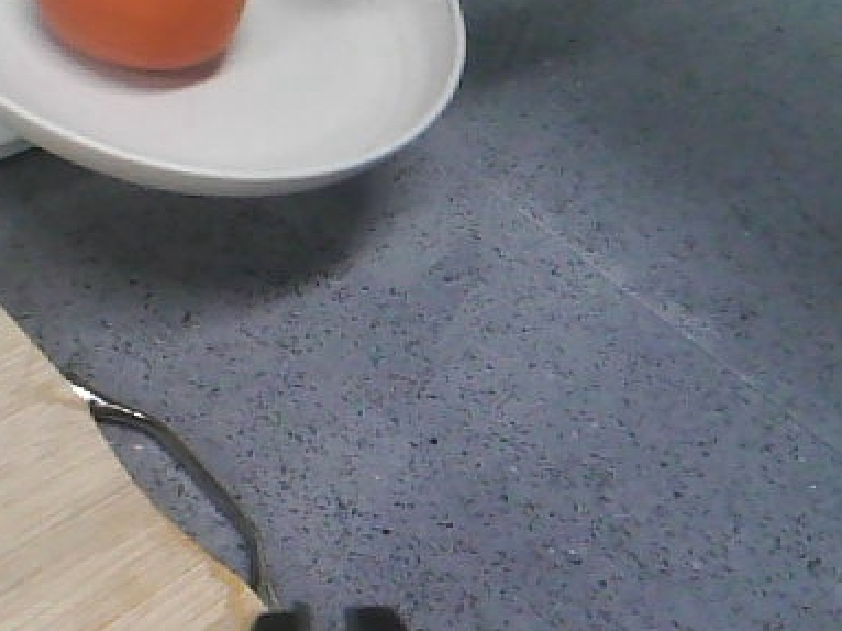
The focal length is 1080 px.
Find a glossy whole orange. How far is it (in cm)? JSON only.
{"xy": [130, 7], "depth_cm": 33.4}
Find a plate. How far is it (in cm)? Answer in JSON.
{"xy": [339, 67], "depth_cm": 38.7}
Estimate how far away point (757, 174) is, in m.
0.502
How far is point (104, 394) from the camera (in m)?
0.365
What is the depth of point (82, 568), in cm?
30.7
